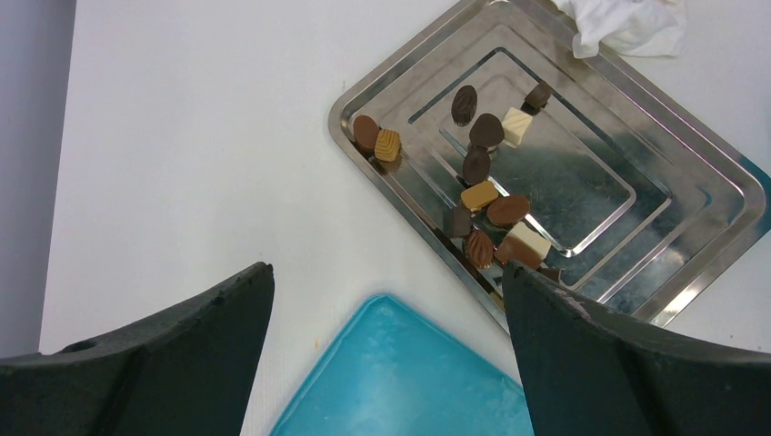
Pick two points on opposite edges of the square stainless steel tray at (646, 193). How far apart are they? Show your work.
Physical span: about 35.2 cm
Edges: (427, 27), (685, 305)
Span in the image = sqrt((685 - 427)^2 + (305 - 27)^2) = 379 px
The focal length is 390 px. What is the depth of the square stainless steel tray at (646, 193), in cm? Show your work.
Depth = focal length * physical span / span in the image = 390 * 35.2 / 379 = 36.2 cm
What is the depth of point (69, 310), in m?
0.39
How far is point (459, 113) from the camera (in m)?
0.38
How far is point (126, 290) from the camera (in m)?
0.39
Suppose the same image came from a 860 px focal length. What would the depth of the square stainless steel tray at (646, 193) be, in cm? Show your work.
Depth = focal length * physical span / span in the image = 860 * 35.2 / 379 = 79.9 cm
